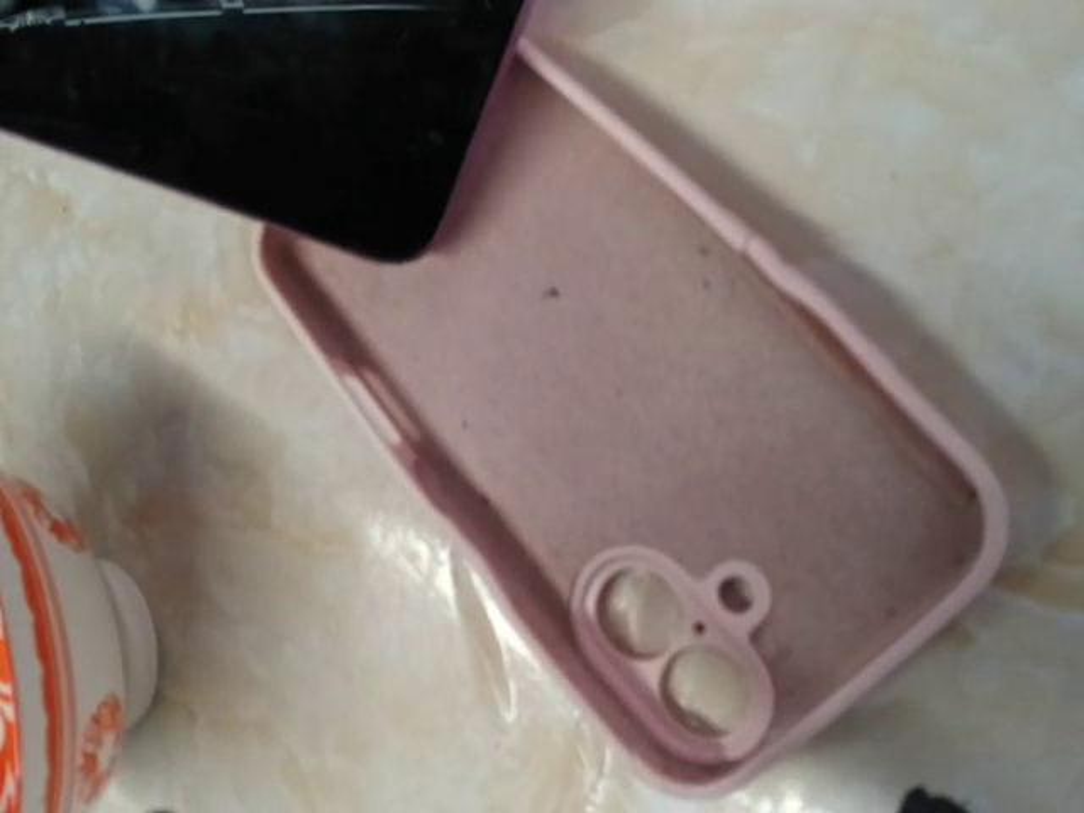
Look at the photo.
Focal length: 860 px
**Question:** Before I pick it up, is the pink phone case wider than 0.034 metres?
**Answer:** Yes.

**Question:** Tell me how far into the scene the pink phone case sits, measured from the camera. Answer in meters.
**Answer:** 0.156 metres.

